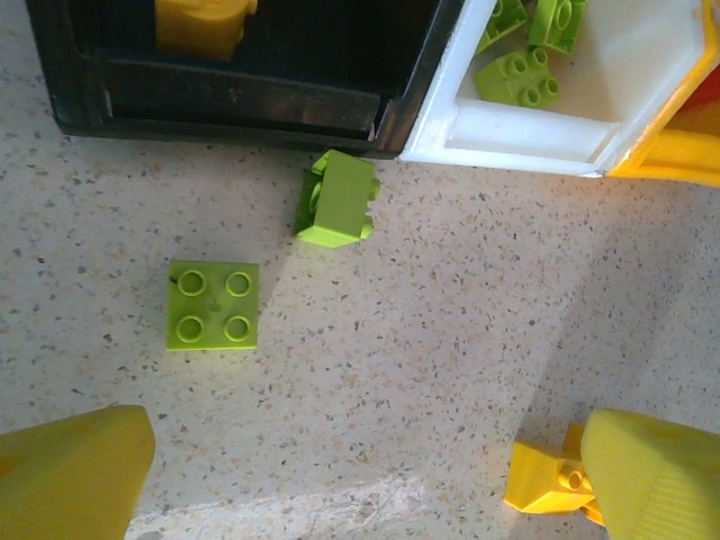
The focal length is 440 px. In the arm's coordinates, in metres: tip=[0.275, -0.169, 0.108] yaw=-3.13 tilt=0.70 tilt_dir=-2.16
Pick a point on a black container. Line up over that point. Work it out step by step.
Black container: at (225, 101)
Spot straight below the gripper: (265, 370)
Gap right in the picture ~ -0.024 m
Gap up in the picture ~ 0.093 m
Picture right, in the arm's axes = (cos(yaw), sin(yaw)) = (cos(-3.13), sin(-3.13)) = (-1.000, -0.012)
Picture up, in the arm's axes = (-sin(yaw), cos(yaw)) = (0.012, -1.000)
Move = gap right * picture right + gap up * picture up = -0.024 * (-1.000, -0.012) + 0.093 * (0.012, -1.000) = (0.025, -0.093) m
Target = tip + move = (0.275, -0.169) + (0.025, -0.093) = (0.300, -0.262) m
Length of the move = sqrt(0.025**2 + (-0.093)**2) = 0.096 m
Lined up to begin with (within 0.02 m)? 0.096 >= 0.02, so no
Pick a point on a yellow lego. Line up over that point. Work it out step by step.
Yellow lego: at (540, 484)
Spot straight below the gripper: (265, 370)
Gap right in the picture ~ 0.128 m
Gap up in the picture ~ -0.058 m
Picture right, in the arm's axes = (cos(yaw), sin(yaw)) = (cos(-3.13), sin(-3.13)) = (-1.000, -0.012)
Picture up, in the arm's axes = (-sin(yaw), cos(yaw)) = (0.012, -1.000)
Move = gap right * picture right + gap up * picture up = 0.128 * (-1.000, -0.012) + (-0.058) * (0.012, -1.000) = (-0.129, 0.056) m
Target = tip + move = (0.275, -0.169) + (-0.129, 0.056) = (0.146, -0.113) m
Length of the move = sqrt((-0.129)**2 + 0.056**2) = 0.141 m
Lined up to begin with (within 0.02 m)? 0.141 >= 0.02, so no
